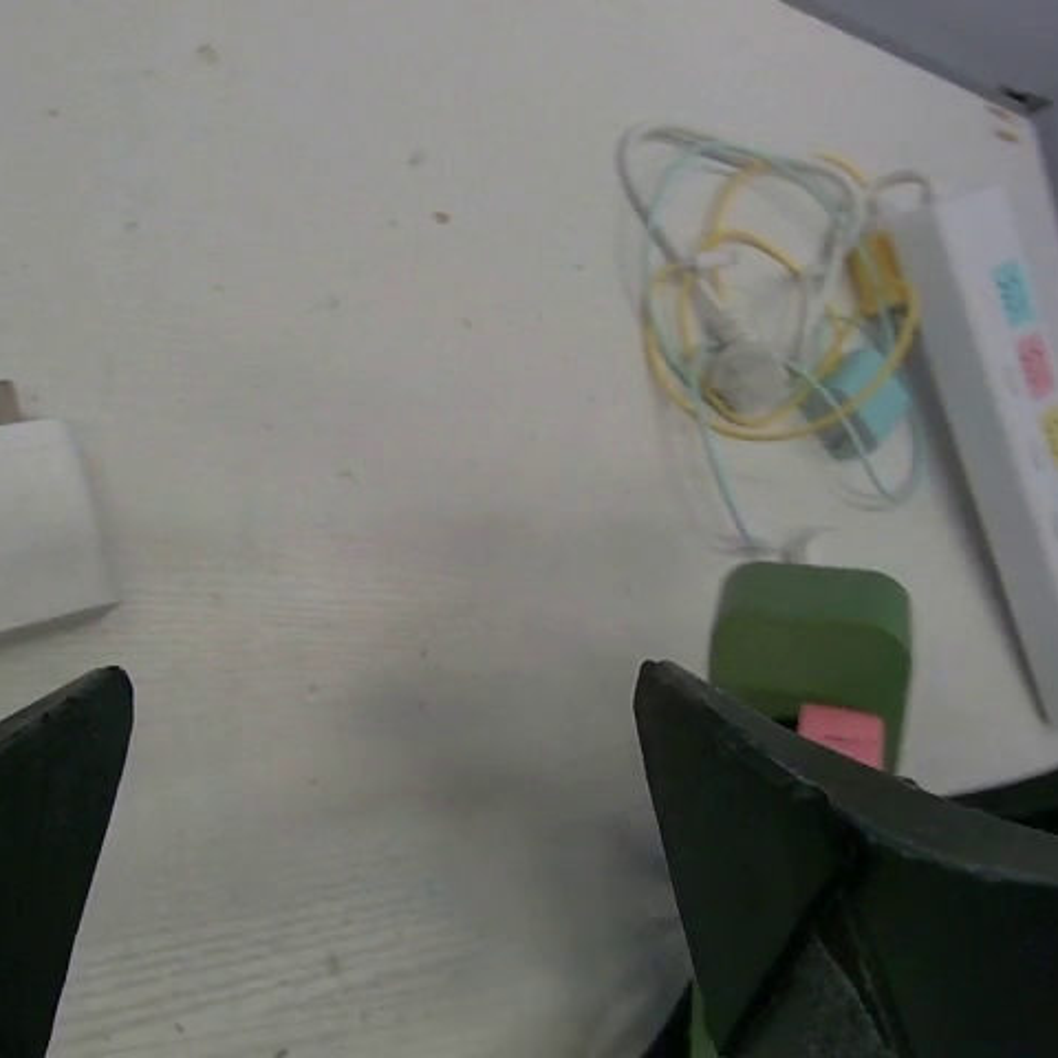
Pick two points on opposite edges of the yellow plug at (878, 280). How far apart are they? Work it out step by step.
Actual size ≈ 4.2 cm
Opposite edges: (865, 238), (887, 309)
Size in the image = √((887 - 865)² + (309 - 238)²) = 74 px
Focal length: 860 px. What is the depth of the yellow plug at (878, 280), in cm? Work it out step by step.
Depth = focal length × actual size / size in the image = 860 × 4.2 / 74 = 48.8 cm
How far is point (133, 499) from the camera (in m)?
0.275
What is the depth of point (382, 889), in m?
0.285
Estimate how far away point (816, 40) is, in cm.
52.6
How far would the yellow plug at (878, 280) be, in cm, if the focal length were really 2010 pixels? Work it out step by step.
Depth = focal length × actual size / size in the image = 2010 × 4.2 / 74 = 114.1 cm
